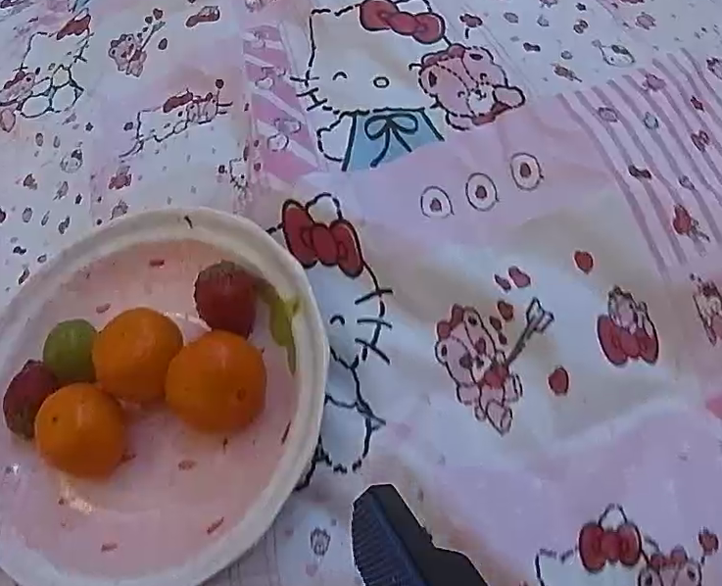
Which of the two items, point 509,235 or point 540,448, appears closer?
point 540,448

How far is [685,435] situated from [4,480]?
309 millimetres

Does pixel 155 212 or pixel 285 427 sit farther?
pixel 155 212

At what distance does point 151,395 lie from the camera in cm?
25.4

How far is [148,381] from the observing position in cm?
25.1

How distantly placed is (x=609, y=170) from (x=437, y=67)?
0.11 metres

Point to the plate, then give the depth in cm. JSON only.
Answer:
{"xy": [42, 551], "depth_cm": 23.0}

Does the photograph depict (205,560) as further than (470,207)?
No

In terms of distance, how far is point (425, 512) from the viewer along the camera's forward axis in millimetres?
207

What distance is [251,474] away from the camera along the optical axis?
0.24m

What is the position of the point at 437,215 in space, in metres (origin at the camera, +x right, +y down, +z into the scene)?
(0.035, -0.034, 0.265)

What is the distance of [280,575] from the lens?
0.705 ft

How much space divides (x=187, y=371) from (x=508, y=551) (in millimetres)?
143

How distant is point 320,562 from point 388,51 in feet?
0.85

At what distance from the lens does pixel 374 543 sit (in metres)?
0.11

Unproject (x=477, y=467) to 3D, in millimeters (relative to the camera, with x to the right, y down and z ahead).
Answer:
(45, 62, 214)

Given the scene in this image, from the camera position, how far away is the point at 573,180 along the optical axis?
0.25 m

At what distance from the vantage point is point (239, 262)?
11.21 inches
